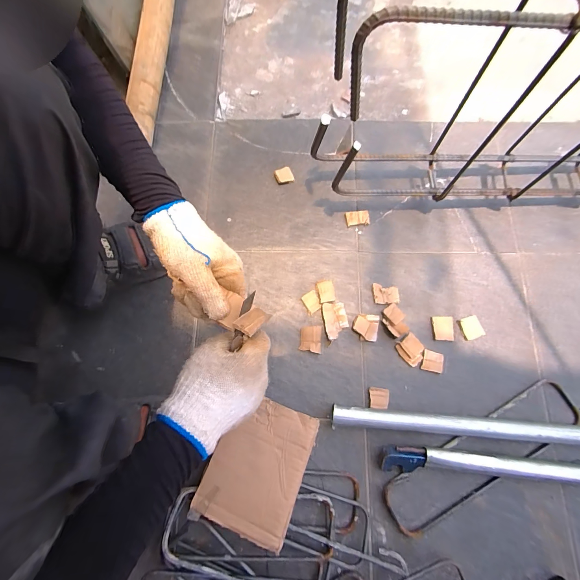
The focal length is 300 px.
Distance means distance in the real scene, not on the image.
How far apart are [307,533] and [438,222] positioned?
57.1cm

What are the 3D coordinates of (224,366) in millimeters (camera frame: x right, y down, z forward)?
(-66, 77, 297)

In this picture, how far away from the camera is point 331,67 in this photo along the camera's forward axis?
0.701 m

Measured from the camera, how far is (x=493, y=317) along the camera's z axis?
0.530 meters

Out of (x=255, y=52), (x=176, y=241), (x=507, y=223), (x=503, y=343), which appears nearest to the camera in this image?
(x=176, y=241)

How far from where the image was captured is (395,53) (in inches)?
27.80

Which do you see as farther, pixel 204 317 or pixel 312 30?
pixel 312 30

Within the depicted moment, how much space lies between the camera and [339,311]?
536 mm

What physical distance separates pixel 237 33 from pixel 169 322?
2.354ft

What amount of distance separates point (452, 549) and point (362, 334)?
1.131 feet

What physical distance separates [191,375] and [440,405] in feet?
1.370

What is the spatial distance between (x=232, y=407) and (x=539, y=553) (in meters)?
0.526

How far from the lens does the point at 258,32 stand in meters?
0.731

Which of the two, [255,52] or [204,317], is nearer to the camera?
[204,317]

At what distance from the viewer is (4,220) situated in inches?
8.98

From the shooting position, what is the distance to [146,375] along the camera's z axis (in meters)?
0.523

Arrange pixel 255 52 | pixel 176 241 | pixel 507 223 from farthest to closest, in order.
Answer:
pixel 255 52
pixel 507 223
pixel 176 241

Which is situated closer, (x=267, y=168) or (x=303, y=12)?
(x=267, y=168)

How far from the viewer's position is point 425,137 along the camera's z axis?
0.628 meters

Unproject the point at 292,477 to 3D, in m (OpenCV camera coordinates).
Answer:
(0.004, 0.279, 0.442)

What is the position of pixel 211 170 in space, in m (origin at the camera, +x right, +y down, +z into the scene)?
(-0.160, -0.244, 0.608)

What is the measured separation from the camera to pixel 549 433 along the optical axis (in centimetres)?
45.3

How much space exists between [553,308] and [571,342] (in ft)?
0.208
